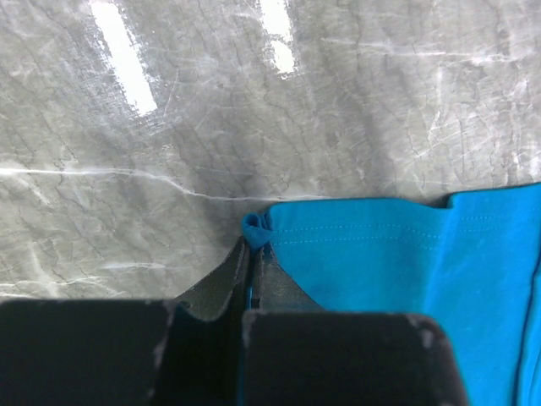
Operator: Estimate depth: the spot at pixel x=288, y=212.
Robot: Roughly 14.8 cm.
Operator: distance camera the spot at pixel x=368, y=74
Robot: Roughly 12.9 cm.
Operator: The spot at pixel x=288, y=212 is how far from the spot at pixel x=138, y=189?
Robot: Roughly 6.4 cm.
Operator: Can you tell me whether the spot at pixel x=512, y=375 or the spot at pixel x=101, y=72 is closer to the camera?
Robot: The spot at pixel x=101, y=72.
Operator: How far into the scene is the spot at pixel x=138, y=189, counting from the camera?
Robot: Roughly 13.6 cm.
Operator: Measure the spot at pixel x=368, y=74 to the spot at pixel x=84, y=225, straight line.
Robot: Roughly 13.2 cm.
